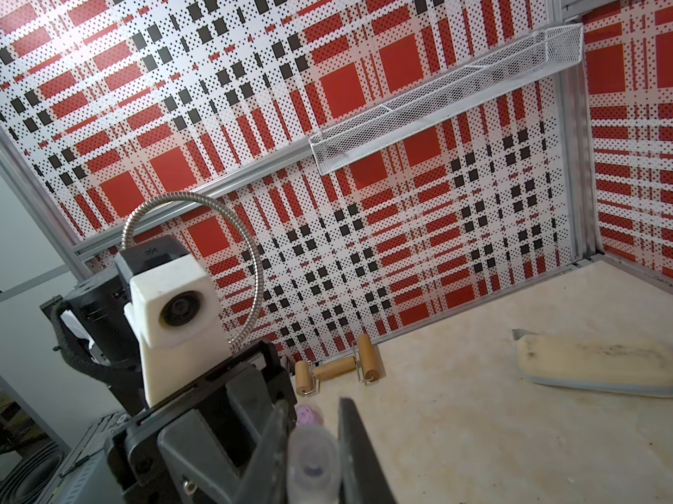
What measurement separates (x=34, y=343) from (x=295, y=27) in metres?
0.914

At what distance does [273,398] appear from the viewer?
203 mm

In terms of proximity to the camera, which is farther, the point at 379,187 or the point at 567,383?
the point at 379,187

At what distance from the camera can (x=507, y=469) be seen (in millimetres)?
418

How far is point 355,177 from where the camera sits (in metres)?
0.639

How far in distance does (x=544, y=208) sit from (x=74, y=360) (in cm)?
82.3

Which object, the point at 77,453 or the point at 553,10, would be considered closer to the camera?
the point at 553,10

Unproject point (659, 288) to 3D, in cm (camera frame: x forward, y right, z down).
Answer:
(58.3, 55.9, 5.8)

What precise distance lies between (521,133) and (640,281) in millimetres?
323

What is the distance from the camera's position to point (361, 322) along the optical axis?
0.763 m

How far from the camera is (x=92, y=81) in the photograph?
0.520 meters

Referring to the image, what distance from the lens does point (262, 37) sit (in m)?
0.530

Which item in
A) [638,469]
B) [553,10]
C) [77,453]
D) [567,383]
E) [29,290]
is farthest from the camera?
[77,453]

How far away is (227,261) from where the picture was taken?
2.204 ft

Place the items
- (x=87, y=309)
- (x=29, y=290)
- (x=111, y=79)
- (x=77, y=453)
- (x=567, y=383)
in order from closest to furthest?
(x=87, y=309) < (x=567, y=383) < (x=111, y=79) < (x=29, y=290) < (x=77, y=453)

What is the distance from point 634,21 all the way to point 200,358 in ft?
2.332

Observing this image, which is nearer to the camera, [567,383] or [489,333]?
[567,383]

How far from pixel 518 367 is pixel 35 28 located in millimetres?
964

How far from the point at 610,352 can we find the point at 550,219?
1.135ft

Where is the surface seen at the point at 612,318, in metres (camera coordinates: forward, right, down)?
(0.550, 0.453, 0.103)

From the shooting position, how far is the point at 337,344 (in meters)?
0.779

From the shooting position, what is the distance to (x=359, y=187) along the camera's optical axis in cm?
64.7

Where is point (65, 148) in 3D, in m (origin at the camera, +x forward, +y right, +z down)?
(0.554, -0.519, -0.184)
